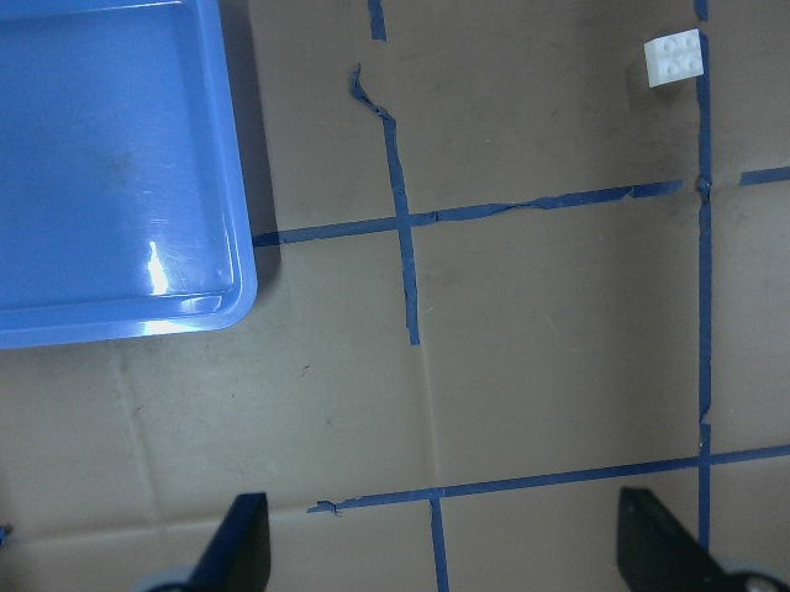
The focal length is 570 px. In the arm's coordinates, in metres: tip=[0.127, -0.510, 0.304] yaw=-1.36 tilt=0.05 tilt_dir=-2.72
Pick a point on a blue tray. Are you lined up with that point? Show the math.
Blue tray: at (127, 243)
Spot straight below the gripper: (409, 307)
Gap right in the image ≈ -0.221 m
Gap up in the image ≈ 0.057 m
Image right, in the arm's axes = (cos(yaw), sin(yaw)) = (cos(-1.36), sin(-1.36)) = (0.209, -0.978)
Image up, in the arm's axes = (-sin(yaw), cos(yaw)) = (0.978, 0.209)
Move = gap right × image right + gap up × image up = -0.221 × (0.209, -0.978) + 0.057 × (0.978, 0.209) = (0.010, 0.228) m
Goal = tip + move = (0.127, -0.510) + (0.010, 0.228) = (0.137, -0.282) m
Length of the move = √(0.010² + 0.228²) = 0.228 m
Lined up (within 0.02 m)? 0.228 ≥ 0.02, so no
